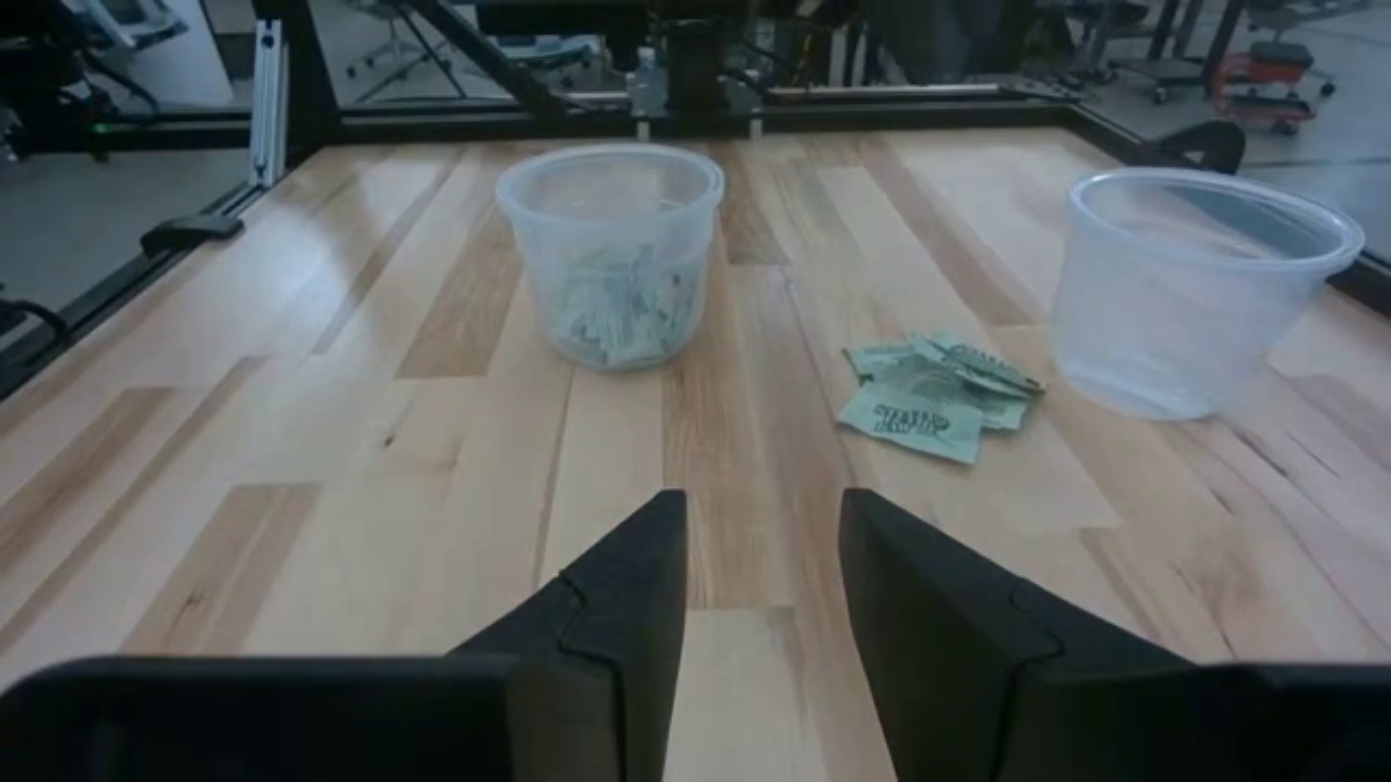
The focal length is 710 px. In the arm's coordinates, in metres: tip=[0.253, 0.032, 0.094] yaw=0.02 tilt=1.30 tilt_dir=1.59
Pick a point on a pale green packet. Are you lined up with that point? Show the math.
Pale green packet: pixel (929, 424)
Where the gripper would land if it went straight down: below the picture
Error right in the picture: about 0.093 m
Error up in the picture: about 0.169 m
Picture right, in the arm's axes = (cos(yaw), sin(yaw)) = (cos(0.02), sin(0.02)) = (1.000, 0.020)
Picture up, in the arm's axes = (-sin(yaw), cos(yaw)) = (-0.020, 1.000)
Move = error right * picture right + error up * picture up = 0.093 * (1.000, 0.020) + 0.169 * (-0.020, 1.000) = (0.090, 0.171) m
New position = tip + move = (0.253, 0.032) + (0.090, 0.171) = (0.343, 0.203) m
Distance to move = sqrt(0.090^2 + 0.171^2) = 0.193 m
Lined up (within 0.02 m)? 0.193 >= 0.02, so no
